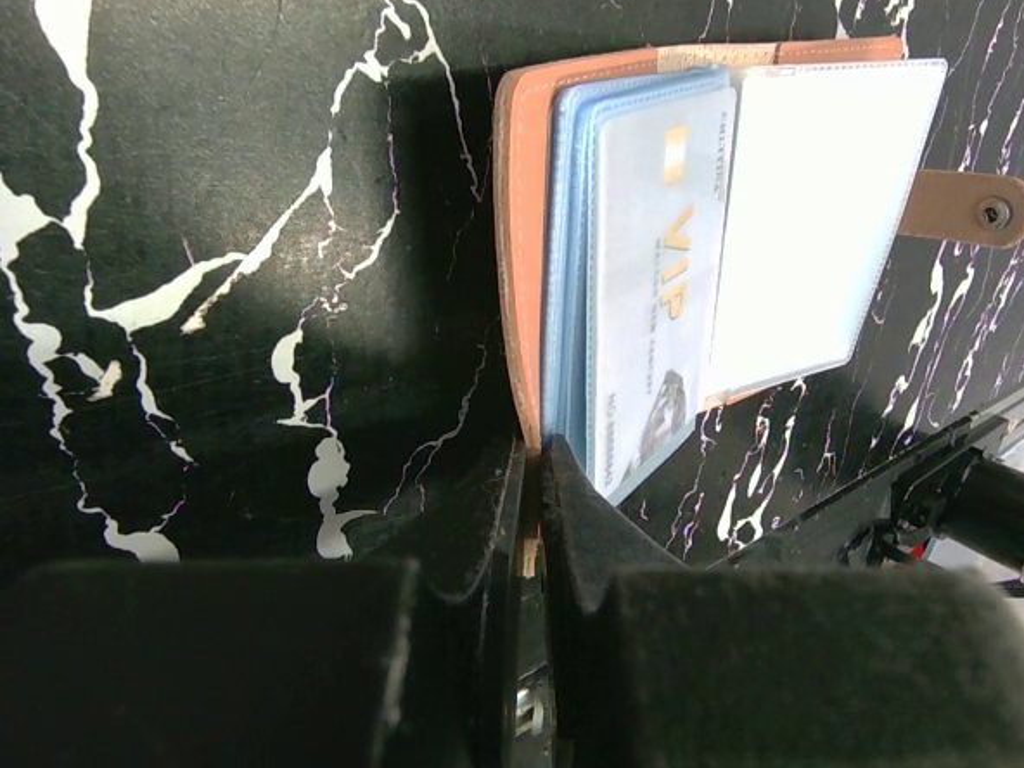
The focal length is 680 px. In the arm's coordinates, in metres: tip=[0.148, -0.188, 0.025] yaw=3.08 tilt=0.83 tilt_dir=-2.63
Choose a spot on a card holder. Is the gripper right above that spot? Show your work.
Card holder: at (727, 251)
Where the gripper would land: (494, 421)
Offset right in the picture ≈ 0.065 m
Offset up in the picture ≈ 0.031 m
Picture right, in the arm's axes = (cos(yaw), sin(yaw)) = (cos(3.08), sin(3.08)) = (-0.998, 0.062)
Picture up, in the arm's axes = (-sin(yaw), cos(yaw)) = (-0.062, -0.998)
Move = offset right × picture right + offset up × picture up = 0.065 × (-0.998, 0.062) + 0.031 × (-0.062, -0.998) = (-0.067, -0.027) m
Goal = tip + move = (0.148, -0.188) + (-0.067, -0.027) = (0.081, -0.215) m
Distance to move = √((-0.067)² + (-0.027)²) = 0.072 m
Lined up (within 0.02 m)? 0.072 ≥ 0.02, so no
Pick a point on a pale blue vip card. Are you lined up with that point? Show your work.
Pale blue vip card: at (656, 286)
Where the gripper would land: (494, 421)
Offset right in the picture ≈ 0.032 m
Offset up in the picture ≈ 0.031 m
Picture right, in the arm's axes = (cos(yaw), sin(yaw)) = (cos(3.08), sin(3.08)) = (-0.998, 0.062)
Picture up, in the arm's axes = (-sin(yaw), cos(yaw)) = (-0.062, -0.998)
Move = offset right × picture right + offset up × picture up = 0.032 × (-0.998, 0.062) + 0.031 × (-0.062, -0.998) = (-0.034, -0.029) m
Goal = tip + move = (0.148, -0.188) + (-0.034, -0.029) = (0.114, -0.217) m
Distance to move = √((-0.034)² + (-0.029)²) = 0.045 m
Lined up (within 0.02 m)? 0.045 ≥ 0.02, so no
